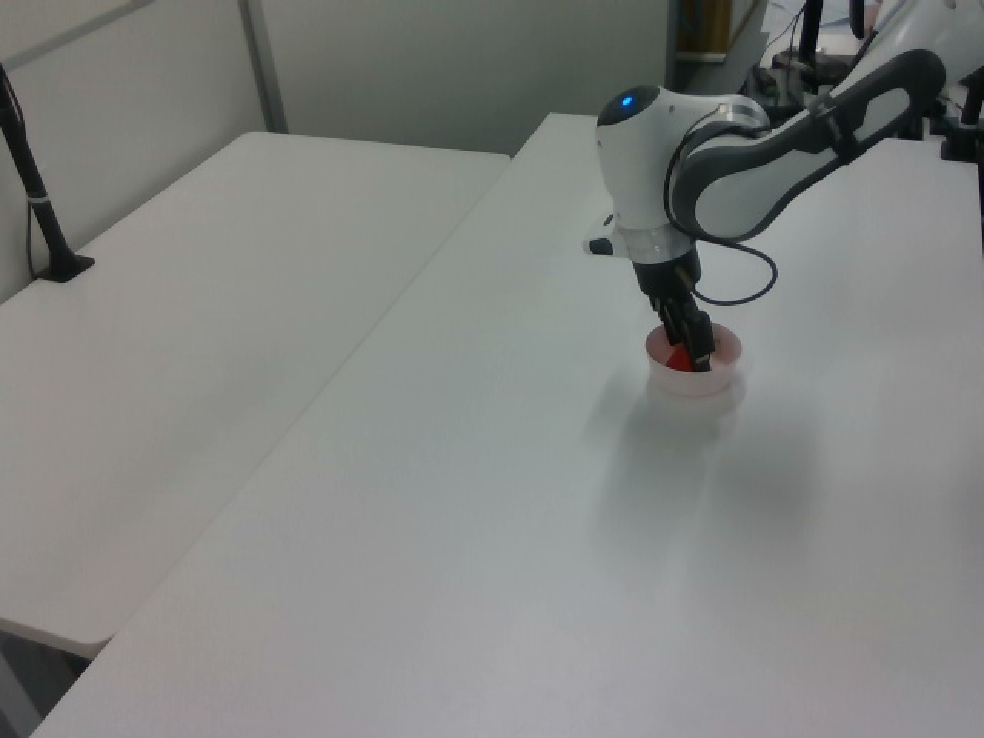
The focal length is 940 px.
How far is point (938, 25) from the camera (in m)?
0.81
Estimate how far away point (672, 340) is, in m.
1.20
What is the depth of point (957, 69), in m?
0.83
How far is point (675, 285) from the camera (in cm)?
106.2
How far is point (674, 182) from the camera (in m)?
0.99
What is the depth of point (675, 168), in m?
0.98
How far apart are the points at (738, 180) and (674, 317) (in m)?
0.26
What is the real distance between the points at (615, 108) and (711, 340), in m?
0.29
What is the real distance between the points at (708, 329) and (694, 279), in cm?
6.0
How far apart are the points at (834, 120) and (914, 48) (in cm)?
8.6
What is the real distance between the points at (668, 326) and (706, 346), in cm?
9.7
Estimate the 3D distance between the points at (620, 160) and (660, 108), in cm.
6.4
